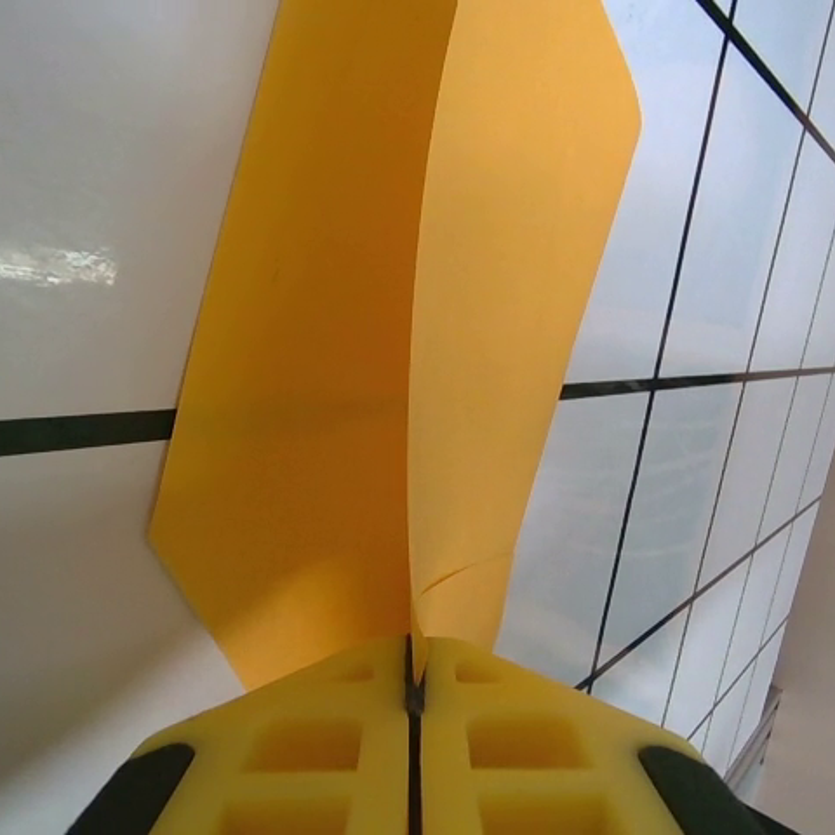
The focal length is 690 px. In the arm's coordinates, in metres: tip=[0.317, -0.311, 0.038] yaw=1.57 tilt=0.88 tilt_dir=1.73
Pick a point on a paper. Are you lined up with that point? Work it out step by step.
Paper: at (376, 381)
Where the gripper would land if it went straight down: (282, 597)
Gap right in the picture ≈ 0.002 m
Gap up in the picture ≈ 0.039 m
Picture right, in the arm's axes = (cos(yaw), sin(yaw)) = (cos(1.57), sin(1.57)) = (0.001, 1.000)
Picture up, in the arm's axes = (-sin(yaw), cos(yaw)) = (-1.000, 0.001)
Move = gap right · picture right + gap up · picture up = 0.002 · (0.001, 1.000) + 0.039 · (-1.000, 0.001) = (-0.039, 0.002) m
Target = tip + move = (0.317, -0.311) + (-0.039, 0.002) = (0.278, -0.309) m
Length of the move = √((-0.039)² + 0.002²) = 0.039 m
Lined up (within 0.02 m)? 0.039 ≥ 0.02, so no
